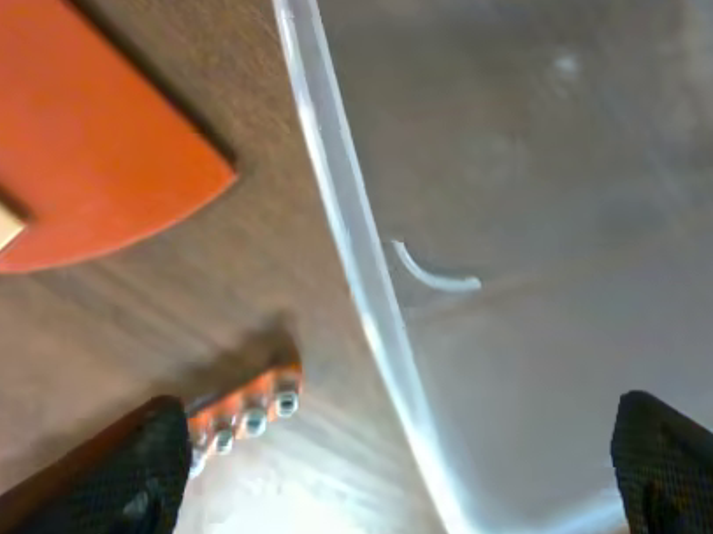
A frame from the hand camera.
Input: State the lateral offset of the orange scraper @ column 30, row 153 with respect to the gripper tips.
1: 11 cm left
2: 11 cm right
Output: 1: 11 cm left
Input: gripper axis vs the container @ column 633, row 95: inside 4.8 cm?
1: No
2: Yes
Output: 1: No
Input: how much further does the gripper need to advance to be level with the orange scraper @ column 30, row 153
1: 9 cm
2: 15 cm
Output: 1: 9 cm
Input: tcp to the container @ column 633, row 95 along the approach axis, how far
1: 10 cm
2: 31 cm
3: 21 cm
4: 15 cm
Output: 4: 15 cm
